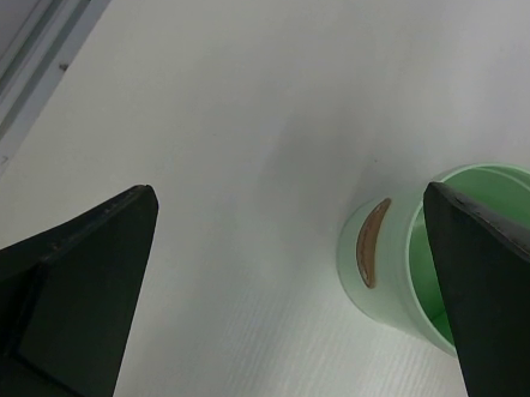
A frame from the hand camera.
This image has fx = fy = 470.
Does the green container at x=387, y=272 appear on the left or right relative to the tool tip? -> right
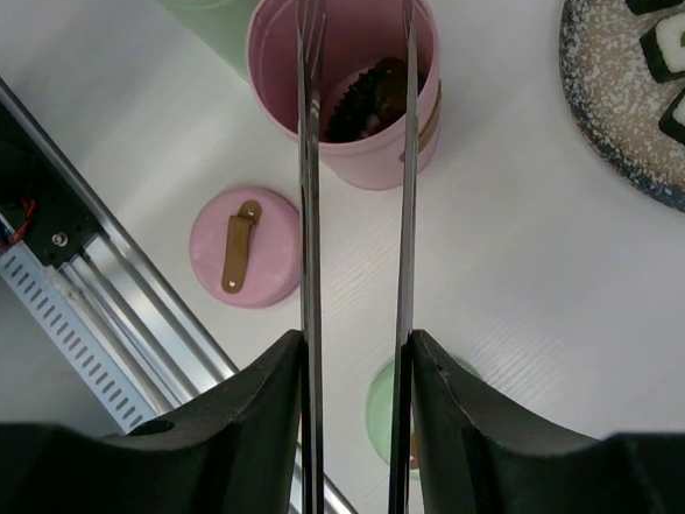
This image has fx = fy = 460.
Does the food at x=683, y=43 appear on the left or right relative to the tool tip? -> right
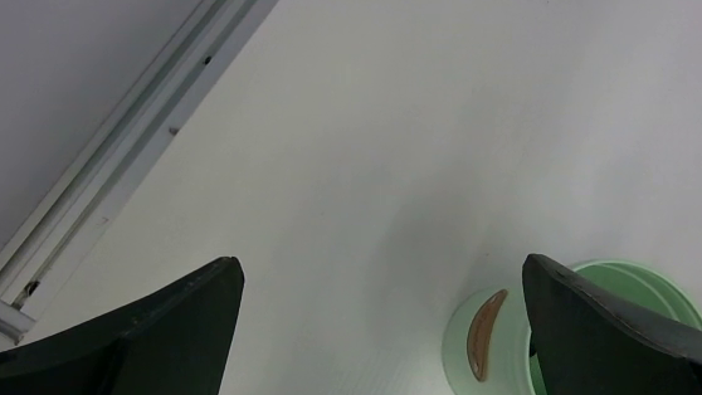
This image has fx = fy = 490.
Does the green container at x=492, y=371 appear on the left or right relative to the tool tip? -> right
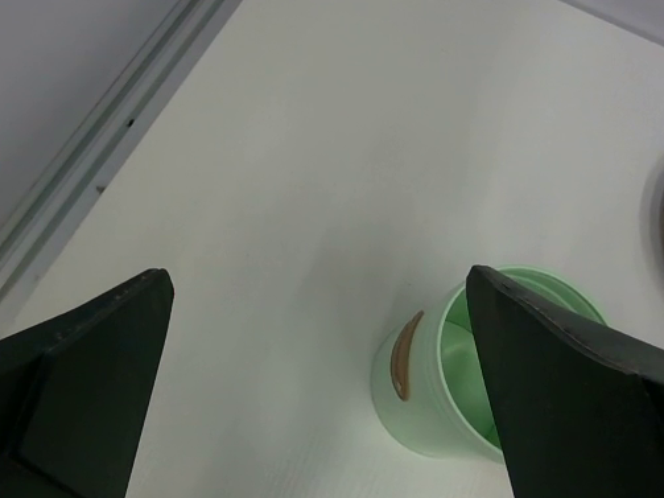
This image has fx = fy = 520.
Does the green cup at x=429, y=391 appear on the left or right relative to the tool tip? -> right
